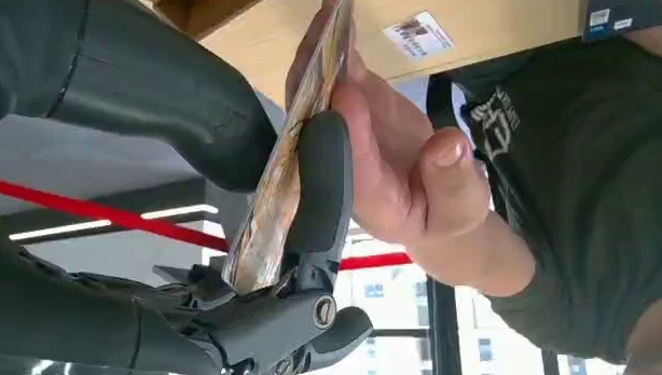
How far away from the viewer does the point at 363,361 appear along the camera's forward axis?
3514 millimetres

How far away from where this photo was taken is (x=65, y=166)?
9.701ft

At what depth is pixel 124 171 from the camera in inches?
121.71

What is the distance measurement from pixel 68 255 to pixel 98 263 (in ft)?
1.228

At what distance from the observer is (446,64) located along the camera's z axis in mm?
609

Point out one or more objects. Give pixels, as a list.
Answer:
- thin printed card (286, 168)

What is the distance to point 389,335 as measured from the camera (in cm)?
348.7

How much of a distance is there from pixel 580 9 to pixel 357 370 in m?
3.396

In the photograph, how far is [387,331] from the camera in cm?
350.6

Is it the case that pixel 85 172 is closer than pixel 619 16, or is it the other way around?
pixel 619 16

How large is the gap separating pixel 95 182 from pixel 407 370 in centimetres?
265.0

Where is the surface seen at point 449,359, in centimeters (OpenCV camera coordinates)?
(76.0, 112.1, 307.7)

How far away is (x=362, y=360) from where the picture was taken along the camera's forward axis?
352.2cm

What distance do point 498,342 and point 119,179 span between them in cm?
284.0

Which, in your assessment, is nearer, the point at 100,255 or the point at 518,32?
the point at 518,32

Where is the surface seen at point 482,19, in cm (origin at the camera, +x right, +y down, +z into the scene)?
(16.1, -18.0, 51.9)

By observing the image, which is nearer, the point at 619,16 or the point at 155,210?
the point at 619,16

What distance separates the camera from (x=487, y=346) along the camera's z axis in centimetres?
314.5
